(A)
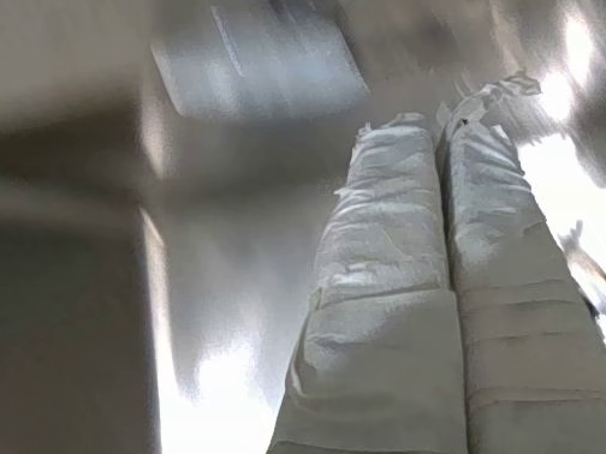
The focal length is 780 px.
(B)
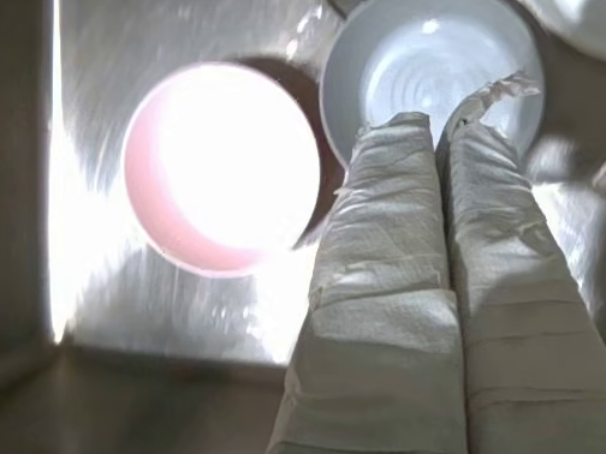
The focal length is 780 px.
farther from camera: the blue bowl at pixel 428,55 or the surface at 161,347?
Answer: the surface at 161,347
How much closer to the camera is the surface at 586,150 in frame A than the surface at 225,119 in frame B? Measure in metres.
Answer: 0.065 m
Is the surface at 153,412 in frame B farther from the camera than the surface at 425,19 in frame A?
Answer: yep
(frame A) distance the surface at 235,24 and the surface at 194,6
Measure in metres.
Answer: 0.021 m
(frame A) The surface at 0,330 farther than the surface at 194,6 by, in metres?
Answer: 0.172 m
